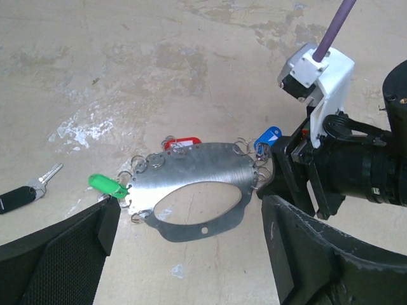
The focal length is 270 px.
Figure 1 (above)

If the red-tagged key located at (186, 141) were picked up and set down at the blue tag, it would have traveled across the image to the right.
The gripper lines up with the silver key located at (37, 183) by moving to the left.
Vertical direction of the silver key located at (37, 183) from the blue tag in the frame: down
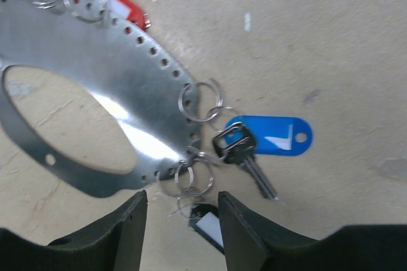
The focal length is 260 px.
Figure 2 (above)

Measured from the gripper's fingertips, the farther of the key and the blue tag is the blue tag.
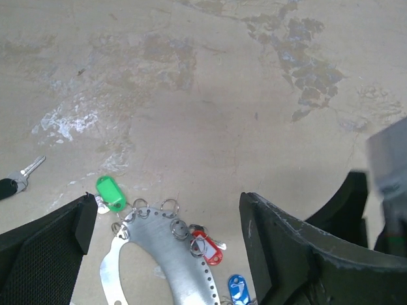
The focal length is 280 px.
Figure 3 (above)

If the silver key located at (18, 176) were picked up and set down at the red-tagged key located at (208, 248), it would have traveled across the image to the right.
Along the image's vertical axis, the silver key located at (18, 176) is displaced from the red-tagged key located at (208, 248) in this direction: up.
